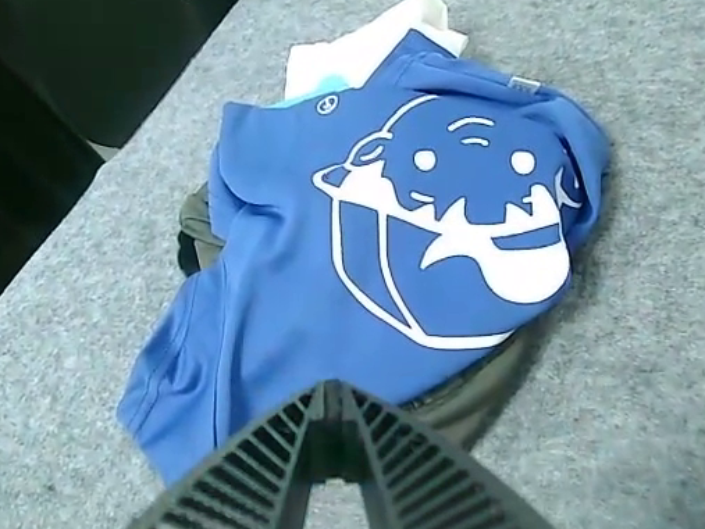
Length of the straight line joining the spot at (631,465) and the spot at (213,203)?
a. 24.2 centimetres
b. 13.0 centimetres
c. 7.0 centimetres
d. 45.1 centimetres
a
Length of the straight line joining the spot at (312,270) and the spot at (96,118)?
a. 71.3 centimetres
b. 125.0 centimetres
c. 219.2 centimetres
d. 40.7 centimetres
a
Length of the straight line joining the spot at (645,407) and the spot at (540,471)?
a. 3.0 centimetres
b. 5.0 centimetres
b
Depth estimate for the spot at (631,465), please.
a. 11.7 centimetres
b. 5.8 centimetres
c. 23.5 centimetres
c
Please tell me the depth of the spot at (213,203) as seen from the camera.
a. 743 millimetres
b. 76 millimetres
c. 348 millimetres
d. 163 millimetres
c
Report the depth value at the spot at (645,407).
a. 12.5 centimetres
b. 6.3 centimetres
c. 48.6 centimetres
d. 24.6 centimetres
d
